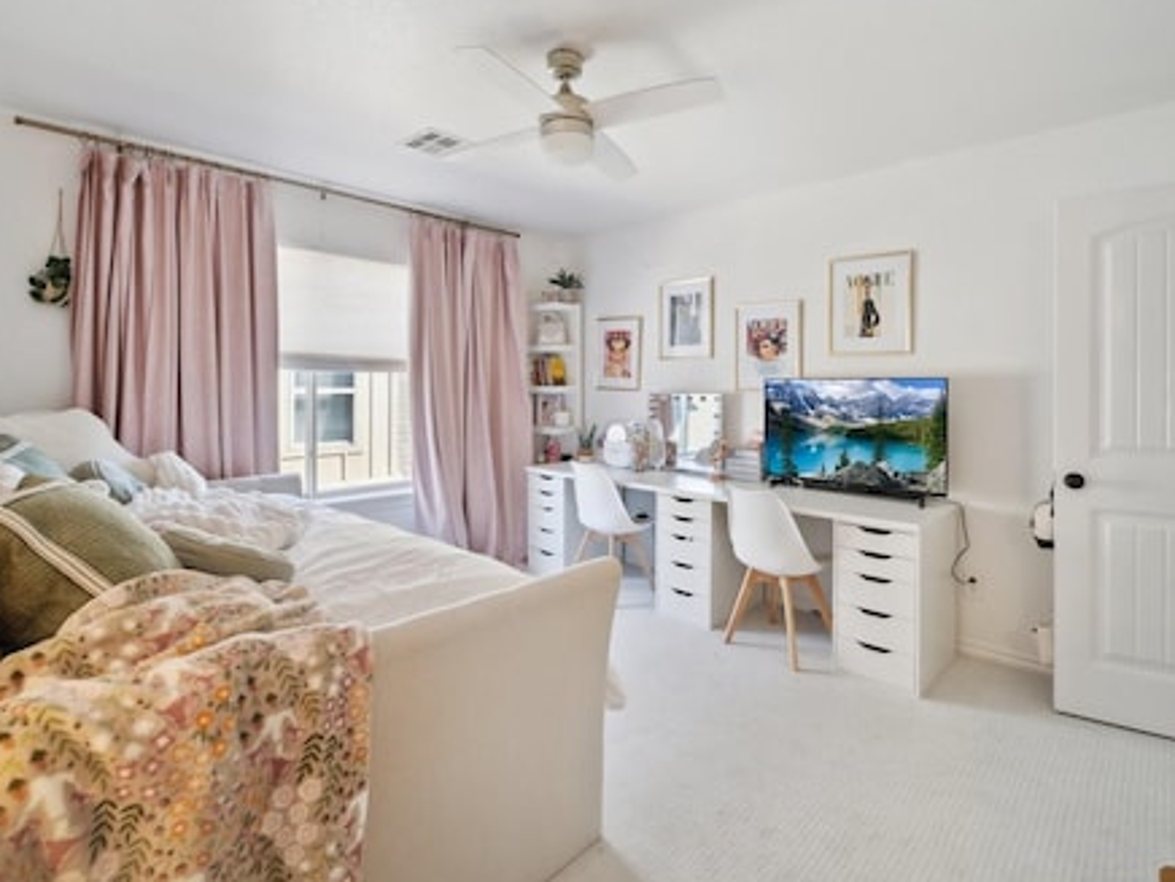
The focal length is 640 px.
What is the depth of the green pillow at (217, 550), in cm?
153.8
